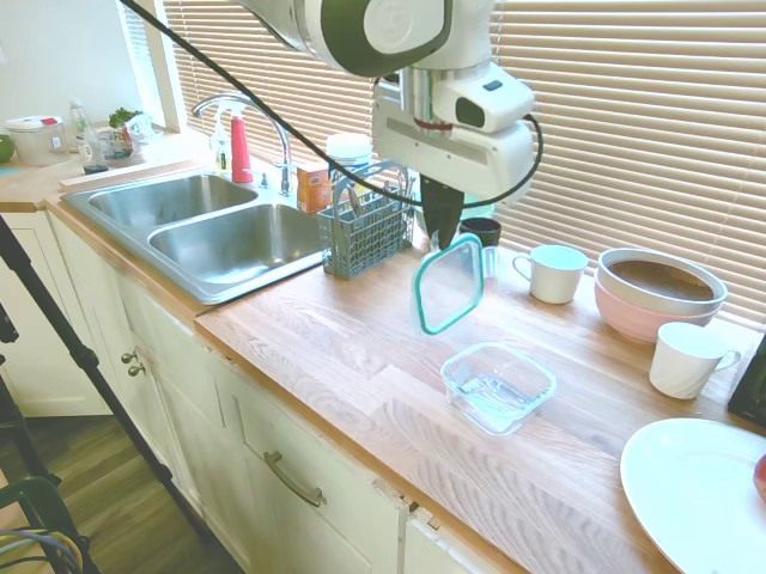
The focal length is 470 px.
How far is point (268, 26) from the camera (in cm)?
43.6
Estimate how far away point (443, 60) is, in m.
0.41
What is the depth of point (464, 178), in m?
0.48
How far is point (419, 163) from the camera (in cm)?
52.0
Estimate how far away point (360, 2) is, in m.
0.33
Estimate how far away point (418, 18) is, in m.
0.35
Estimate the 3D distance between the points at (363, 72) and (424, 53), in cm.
5.3
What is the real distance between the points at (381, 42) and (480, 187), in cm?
17.7
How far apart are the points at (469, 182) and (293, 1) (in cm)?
22.5
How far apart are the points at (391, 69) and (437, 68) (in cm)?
5.7
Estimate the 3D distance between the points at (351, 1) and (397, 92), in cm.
18.2
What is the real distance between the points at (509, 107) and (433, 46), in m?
0.08
